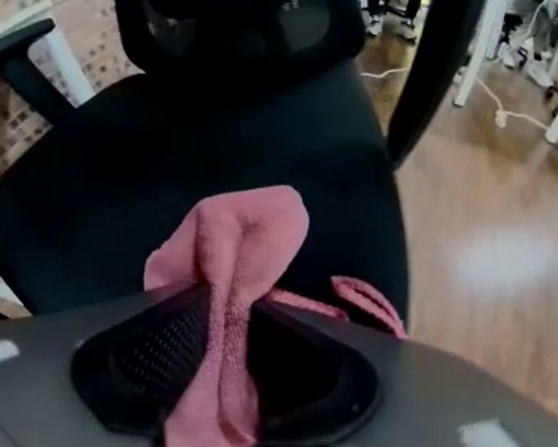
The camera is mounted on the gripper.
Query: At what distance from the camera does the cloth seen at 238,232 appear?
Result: 11.3 centimetres
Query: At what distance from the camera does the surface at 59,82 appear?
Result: 66.8 centimetres
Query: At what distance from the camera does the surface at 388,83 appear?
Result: 113.5 centimetres
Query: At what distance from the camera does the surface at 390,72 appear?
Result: 119.2 centimetres
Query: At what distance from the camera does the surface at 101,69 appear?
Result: 85.1 centimetres
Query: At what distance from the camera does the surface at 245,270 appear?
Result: 10.9 centimetres
